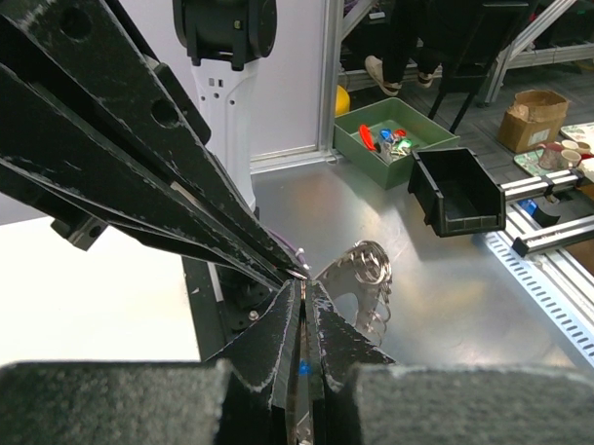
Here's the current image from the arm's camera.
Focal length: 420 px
Set down on a tray, which would leave less free space on it, the black bin @ (461, 199) or the cardboard box @ (536, 114)? -> the cardboard box
Swinging the camera to the left, is the black bin @ (461, 199) lost from view earlier or later than the middle of the current shot? -> earlier
Would the part of the green bin @ (389, 114) survive a crop that discards the left half of the image? -> yes
Could a hand that only just wraps around the cardboard box @ (536, 114) manage to wrap around the black bin @ (461, 199)? -> yes
